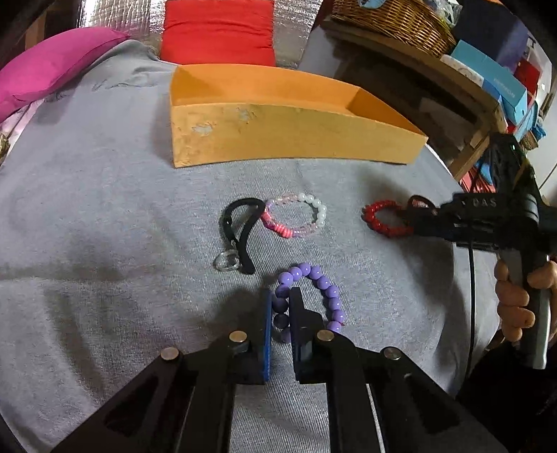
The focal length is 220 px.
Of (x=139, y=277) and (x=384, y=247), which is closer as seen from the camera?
(x=139, y=277)

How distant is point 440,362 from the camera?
0.426 ft

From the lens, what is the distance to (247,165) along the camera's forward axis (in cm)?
20.6

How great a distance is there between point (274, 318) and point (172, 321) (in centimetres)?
6.3

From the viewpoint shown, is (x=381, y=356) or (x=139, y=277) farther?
(x=139, y=277)

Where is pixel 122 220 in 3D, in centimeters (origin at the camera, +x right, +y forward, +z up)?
(-12.6, 14.3, 0.7)

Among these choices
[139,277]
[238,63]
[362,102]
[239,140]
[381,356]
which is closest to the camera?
[381,356]

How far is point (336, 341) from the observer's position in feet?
0.223

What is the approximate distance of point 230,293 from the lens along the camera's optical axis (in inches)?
5.25

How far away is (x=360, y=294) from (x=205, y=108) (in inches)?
7.43

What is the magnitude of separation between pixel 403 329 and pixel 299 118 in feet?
0.678

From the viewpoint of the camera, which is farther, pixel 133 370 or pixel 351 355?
pixel 133 370

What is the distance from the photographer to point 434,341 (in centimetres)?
14.1

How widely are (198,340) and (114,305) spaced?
0.062 meters

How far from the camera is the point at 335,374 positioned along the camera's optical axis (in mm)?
51

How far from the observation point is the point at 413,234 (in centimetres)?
21.0

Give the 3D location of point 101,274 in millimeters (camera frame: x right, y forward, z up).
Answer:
(-125, 114, -32)

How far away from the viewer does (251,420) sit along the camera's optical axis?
87 millimetres

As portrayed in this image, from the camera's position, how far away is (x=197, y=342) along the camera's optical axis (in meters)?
0.110

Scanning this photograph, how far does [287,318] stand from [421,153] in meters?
0.488

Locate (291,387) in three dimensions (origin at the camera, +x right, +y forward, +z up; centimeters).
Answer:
(0.8, 10.5, -9.6)

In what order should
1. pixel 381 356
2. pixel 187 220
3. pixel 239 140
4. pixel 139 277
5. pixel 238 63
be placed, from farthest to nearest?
pixel 238 63, pixel 239 140, pixel 187 220, pixel 139 277, pixel 381 356

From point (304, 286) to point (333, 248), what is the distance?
1.70 inches
